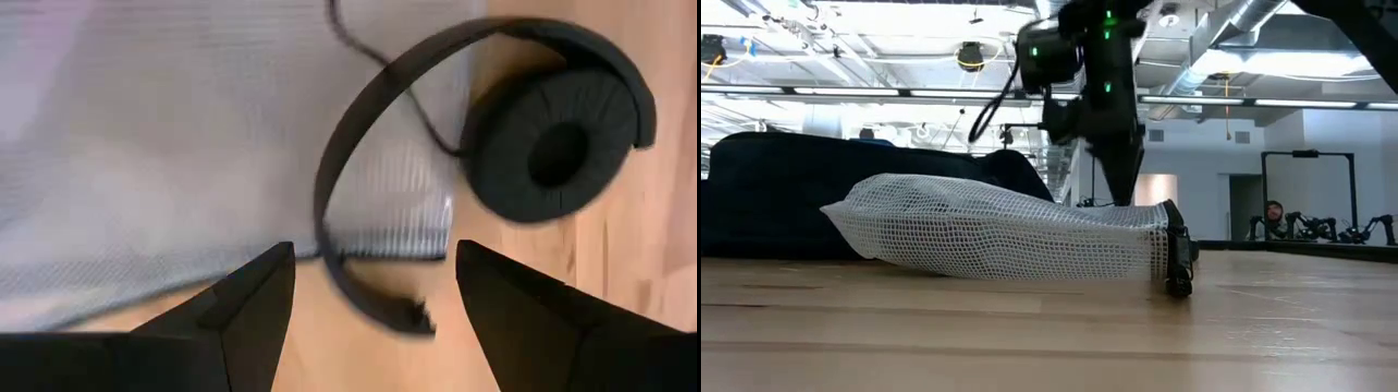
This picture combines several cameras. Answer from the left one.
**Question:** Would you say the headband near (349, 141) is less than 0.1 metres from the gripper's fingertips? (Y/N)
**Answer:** Y

